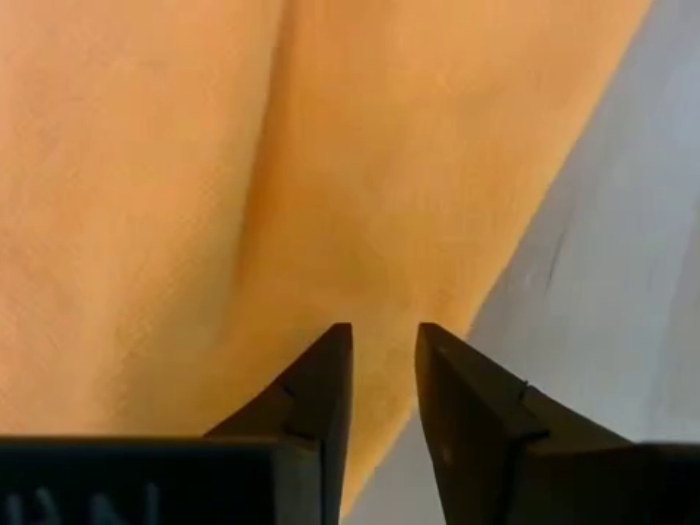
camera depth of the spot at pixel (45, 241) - 4.7 inches.
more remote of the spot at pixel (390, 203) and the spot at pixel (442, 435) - The spot at pixel (390, 203).
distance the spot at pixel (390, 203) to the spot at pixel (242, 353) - 2.2 inches.
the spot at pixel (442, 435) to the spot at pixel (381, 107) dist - 3.1 inches.
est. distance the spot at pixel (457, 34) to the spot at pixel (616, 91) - 1.7 inches.
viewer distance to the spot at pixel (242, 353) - 4.9 inches.
